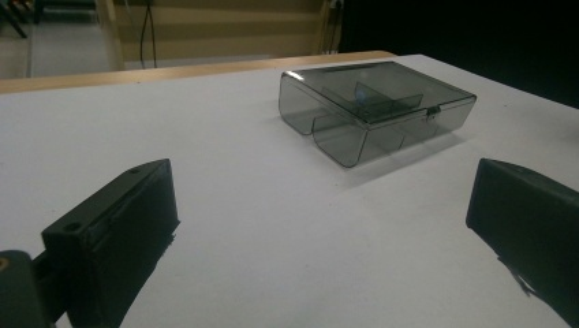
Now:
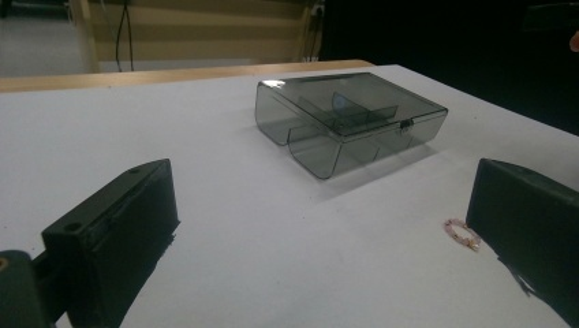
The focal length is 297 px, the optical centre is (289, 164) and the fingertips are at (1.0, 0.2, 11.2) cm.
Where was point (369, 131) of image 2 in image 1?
[394, 119]
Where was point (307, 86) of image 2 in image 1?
[331, 76]
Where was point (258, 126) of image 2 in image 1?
[282, 117]
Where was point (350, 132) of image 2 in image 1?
[375, 119]
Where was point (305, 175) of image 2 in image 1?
[329, 164]
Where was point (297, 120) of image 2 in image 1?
[321, 110]
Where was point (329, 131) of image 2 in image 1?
[354, 119]
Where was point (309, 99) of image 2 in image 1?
[332, 89]
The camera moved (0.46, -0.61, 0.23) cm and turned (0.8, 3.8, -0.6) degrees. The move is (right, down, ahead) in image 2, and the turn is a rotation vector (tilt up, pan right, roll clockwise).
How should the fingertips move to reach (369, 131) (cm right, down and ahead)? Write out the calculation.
In image 1: (394, 119)
Lens distortion: small
Corrected for the turn = (394, 119) rotated by (-0.8, -3.8, 0.6) degrees = (373, 125)
Parallax in y = 125 - 131 = -6 px, too small to triangulate
Depth by eye ≈ 25.1 cm
Right of the camera = (x - centre x) · depth / focal length = (369 - 289) · 25.1 / 297 = 6.8 cm
Down from the camera = (y - centre y) · depth / focal length = (131 - 164) · 25.1 / 297 = -2.8 cm
Offset = (right, down, depth) - fingertips = (6.8, -2.8, 25.1) - (1.0, 0.2, 11.2) = (5.8, -3.0, 13.9) cm
Is that point where the fingertips would close? no
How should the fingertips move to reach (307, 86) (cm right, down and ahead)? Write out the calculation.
In image 1: (331, 76)
Lens distortion: small
Corrected for the turn = (331, 76) rotated by (-0.8, -3.8, 0.6) degrees = (312, 81)
Parallax in x = 312 - 307 = 5 px, too small to triangulate
Depth by eye ≈ 34.4 cm
Right of the camera = (x - centre x) · depth / focal length = (307 - 289) · 34.4 / 297 = 2.1 cm
Down from the camera = (y - centre y) · depth / focal length = (86 - 164) · 34.4 / 297 = -9.0 cm
Offset = (right, down, depth) - fingertips = (2.1, -9.0, 34.4) - (1.0, 0.2, 11.2) = (1.1, -9.2, 23.2) cm
Is that point where the fingertips would close? no
